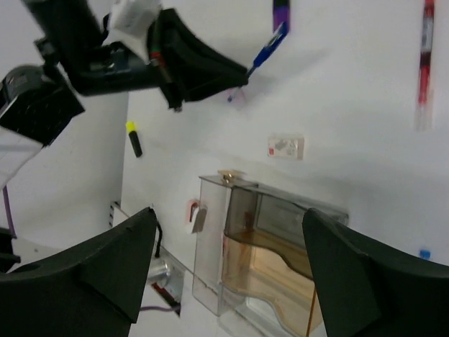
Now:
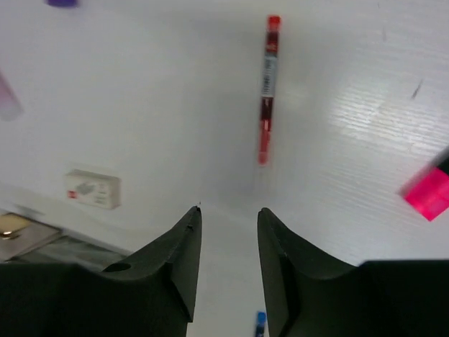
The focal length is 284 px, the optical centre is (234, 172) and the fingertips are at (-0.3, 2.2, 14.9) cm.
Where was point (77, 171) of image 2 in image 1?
[275, 135]
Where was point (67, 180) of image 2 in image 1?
[270, 140]
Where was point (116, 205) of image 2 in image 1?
[300, 157]
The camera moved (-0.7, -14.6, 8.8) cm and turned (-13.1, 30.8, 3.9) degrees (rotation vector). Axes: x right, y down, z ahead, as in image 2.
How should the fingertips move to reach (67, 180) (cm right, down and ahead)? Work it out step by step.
In image 1: (270, 140)
Lens distortion: small
Without the rotation = (270, 140) rotated by (13.1, -30.8, -3.9) degrees = (101, 67)
Parallax in y = 67 − 180 = -113 px
Pixels from centre = 67 − 172 = -105 px
Depth = (focal length × move down − pixels from centre × move ahead) / parallax = (284 × (-14.6) − (-105) × 8.8) / (-113) = (-4146.4 − (-924)) / (-113) = -3222.4 / (-113) = 28.5 cm
Right of the camera ≈ -16.9 cm
Down from the camera ≈ 0.8 cm
From the fingertips = (right, down, depth) − fingertips = (-16.9, 0.8, 28.5) − (-0.3, 2.2, 14.9) = (-16.6, -1.4, 13.6) cm
Between the fingers? no
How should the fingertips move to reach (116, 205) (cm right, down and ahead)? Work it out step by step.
In image 1: (300, 157)
Lens distortion: small
Without the rotation = (300, 157) rotated by (13.1, -30.8, -3.9) degrees = (138, 88)
Parallax in y = 88 − 205 = -117 px
Pixels from centre = 88 − 172 = -84 px
Depth = (focal length × move down − pixels from centre × move ahead) / parallax = (284 × (-14.6) − (-84) × 8.8) / (-117) = (-4146.4 − (-739.2)) / (-117) = -3407.2 / (-117) = 29.1 cm
Right of the camera ≈ -12.2 cm
Down from the camera ≈ 3.5 cm
From the fingertips = (right, down, depth) − fingertips = (-12.2, 3.5, 29.1) − (-0.3, 2.2, 14.9) = (-11.9, 1.3, 14.2) cm
Between the fingers? no
